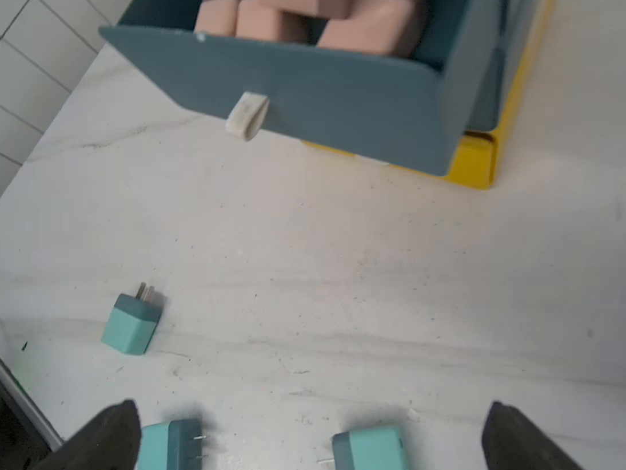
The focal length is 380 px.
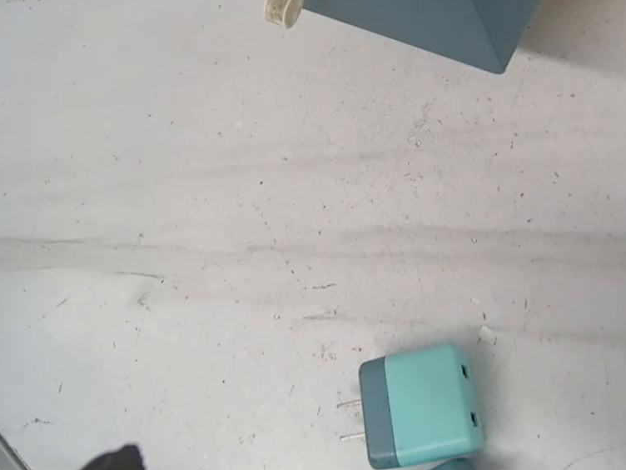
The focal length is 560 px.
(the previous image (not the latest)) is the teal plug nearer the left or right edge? left
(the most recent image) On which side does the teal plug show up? right
